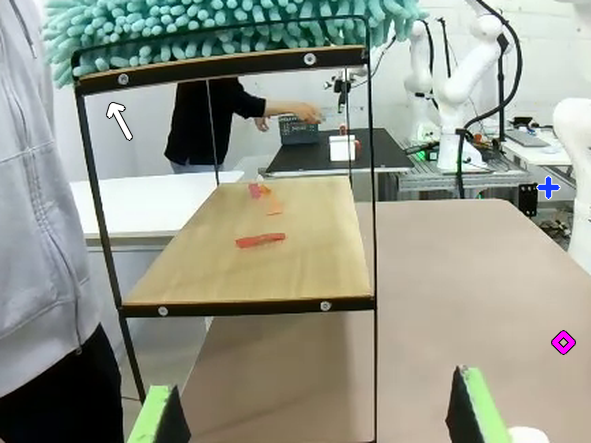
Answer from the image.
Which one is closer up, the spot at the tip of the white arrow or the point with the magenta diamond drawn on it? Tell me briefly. The point with the magenta diamond drawn on it, I think.
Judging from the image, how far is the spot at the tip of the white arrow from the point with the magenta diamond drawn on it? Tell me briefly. Around 8.1 feet.
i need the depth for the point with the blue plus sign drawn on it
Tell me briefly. Somewhere near 11.7 feet.
